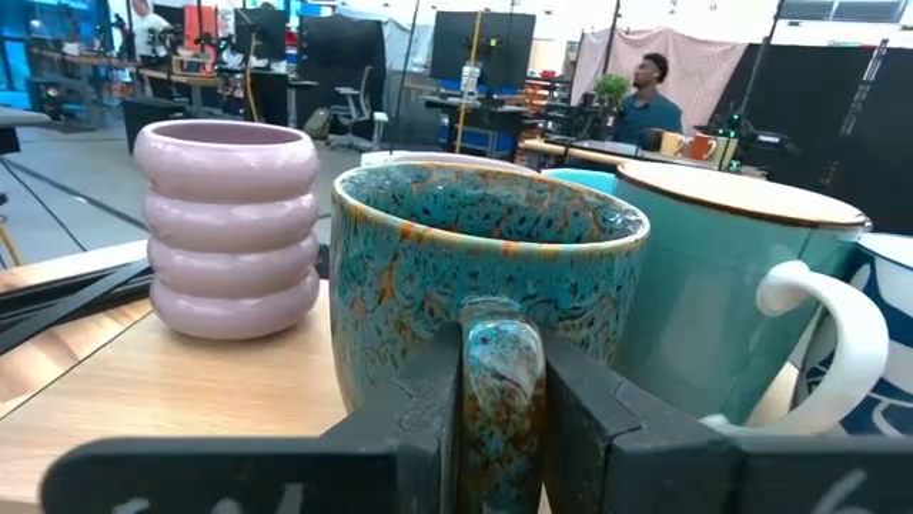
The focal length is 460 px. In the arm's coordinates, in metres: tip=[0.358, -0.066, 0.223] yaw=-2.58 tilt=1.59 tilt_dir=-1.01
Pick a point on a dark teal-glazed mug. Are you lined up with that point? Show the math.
Dark teal-glazed mug: pixel (482, 247)
Where the gripper would land if lowered straight down: (497, 338)
Error right in the image ≈ -0.006 m
Error up in the image ≈ 0.000 m
Image right, in the arm's axes = (cos(yaw), sin(yaw)) = (cos(-2.58), sin(-2.58)) = (-0.846, -0.533)
Image up, in the arm's axes = (-sin(yaw), cos(yaw)) = (0.533, -0.846)
Move = error right × image right + error up × image up = -0.006 × (-0.846, -0.533) + 0.000 × (0.533, -0.846) = (0.005, 0.003) m
Target = tip + move = (0.358, -0.066) + (0.005, 0.003) = (0.363, -0.063) m
Distance to move = √(0.005² + 0.003²) = 0.006 m
Lined up (within 0.02 m)? 0.006 < 0.02, so yes
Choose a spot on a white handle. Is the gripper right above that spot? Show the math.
White handle: pixel (791, 283)
Where the gripper would land if lowered straight down: (497, 338)
Error right in the image ≈ 0.107 m
Error up in the image ≈ 0.051 m
Image right, in the arm's axes = (cos(yaw), sin(yaw)) = (cos(-2.58), sin(-2.58)) = (-0.846, -0.533)
Image up, in the arm's axes = (-sin(yaw), cos(yaw)) = (0.533, -0.846)
Move = error right × image right + error up × image up = 0.107 × (-0.846, -0.533) + 0.051 × (0.533, -0.846) = (-0.063, -0.100) m
Target = tip + move = (0.358, -0.066) + (-0.063, -0.100) = (0.295, -0.166) m
Distance to move = √((-0.063)² + (-0.100)²) = 0.118 m
Lined up (within 0.02 m)? 0.118 ≥ 0.02, so no
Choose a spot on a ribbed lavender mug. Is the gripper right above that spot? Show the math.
Ribbed lavender mug: pixel (230, 170)
Where the gripper would land if lowered straight down: (497, 338)
Error right in the image ≈ -0.118 m
Error up in the image ≈ 0.121 m
Image right, in the arm's axes = (cos(yaw), sin(yaw)) = (cos(-2.58), sin(-2.58)) = (-0.846, -0.533)
Image up, in the arm's axes = (-sin(yaw), cos(yaw)) = (0.533, -0.846)
Move = error right × image right + error up × image up = -0.118 × (-0.846, -0.533) + 0.121 × (0.533, -0.846) = (0.164, -0.039) m
Target = tip + move = (0.358, -0.066) + (0.164, -0.039) = (0.522, -0.105) m
Distance to move = √(0.164² + (-0.039)²) = 0.169 m
Lined up (within 0.02 m)? 0.169 ≥ 0.02, so no
